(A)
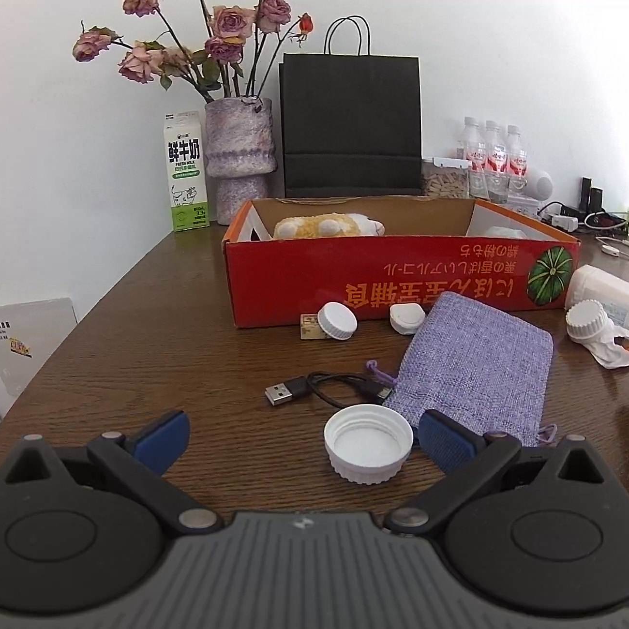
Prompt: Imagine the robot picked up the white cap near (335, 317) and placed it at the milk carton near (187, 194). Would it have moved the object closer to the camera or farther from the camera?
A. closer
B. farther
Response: B

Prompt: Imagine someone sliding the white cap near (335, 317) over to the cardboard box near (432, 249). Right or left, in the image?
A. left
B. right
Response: B

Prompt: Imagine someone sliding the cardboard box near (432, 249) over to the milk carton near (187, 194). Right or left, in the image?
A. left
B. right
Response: A

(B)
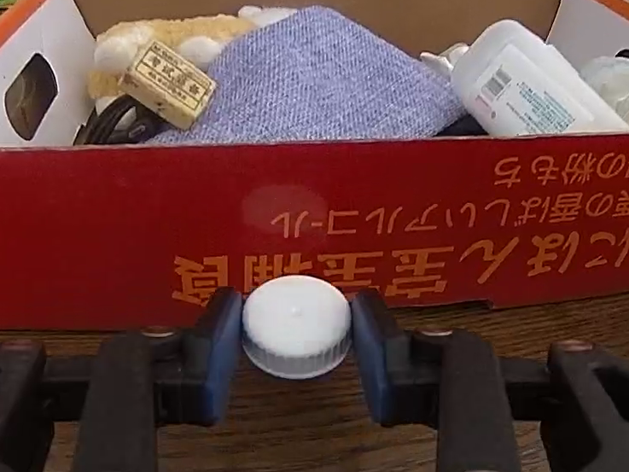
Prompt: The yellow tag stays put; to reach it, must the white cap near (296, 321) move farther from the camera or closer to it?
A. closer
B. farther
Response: B

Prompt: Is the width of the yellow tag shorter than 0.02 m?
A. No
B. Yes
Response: A

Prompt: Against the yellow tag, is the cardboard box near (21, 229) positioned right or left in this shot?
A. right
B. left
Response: B

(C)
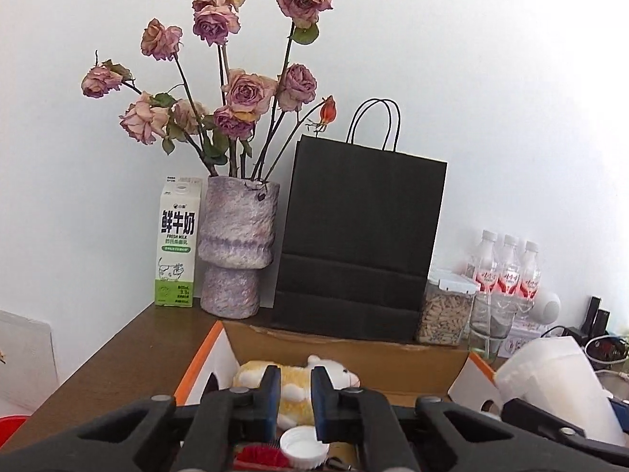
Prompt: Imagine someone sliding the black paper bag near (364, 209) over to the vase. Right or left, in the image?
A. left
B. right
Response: A

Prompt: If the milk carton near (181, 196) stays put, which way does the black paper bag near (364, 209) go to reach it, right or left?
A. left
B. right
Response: A

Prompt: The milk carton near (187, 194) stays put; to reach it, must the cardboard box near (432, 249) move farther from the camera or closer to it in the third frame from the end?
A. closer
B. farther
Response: B

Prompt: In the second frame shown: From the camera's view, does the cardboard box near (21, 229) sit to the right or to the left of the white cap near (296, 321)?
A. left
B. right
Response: A

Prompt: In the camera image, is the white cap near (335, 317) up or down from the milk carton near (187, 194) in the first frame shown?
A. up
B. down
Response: B

